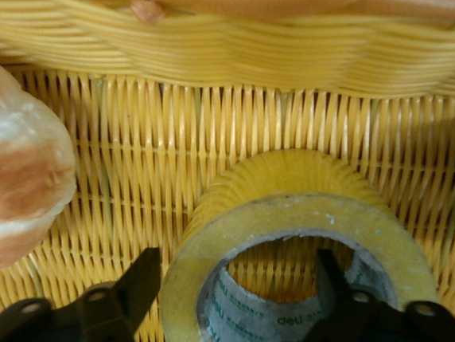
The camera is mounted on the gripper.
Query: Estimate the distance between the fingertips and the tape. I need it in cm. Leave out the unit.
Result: 7.6
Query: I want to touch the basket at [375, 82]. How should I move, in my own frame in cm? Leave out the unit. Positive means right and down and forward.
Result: (6.0, -9.5, -2.9)
